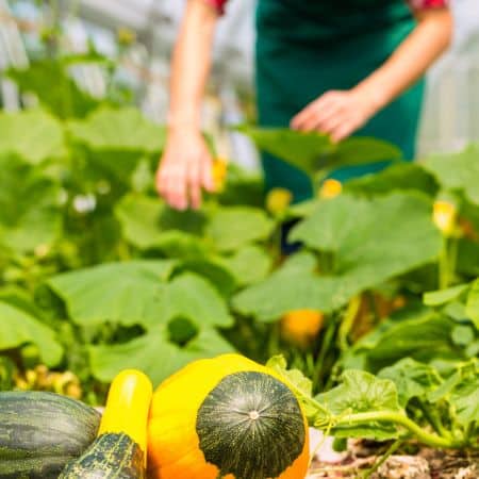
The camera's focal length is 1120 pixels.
**Question:** depth from camera for the plant stem near (x=405, y=424)
**Answer:** 4.2 feet.

**Question:** depth from camera for the large green leaf near (x=351, y=251)
**Answer:** 5.7 feet.

**Question:** depth from camera for the point at (x=373, y=349)
**Answer:** 4.9 feet.

**Question:** depth from camera for the point at (x=372, y=17)
**Answer:** 7.5 feet.

**Question:** depth from camera for the point at (x=261, y=335)
**Answer:** 6.3 feet.

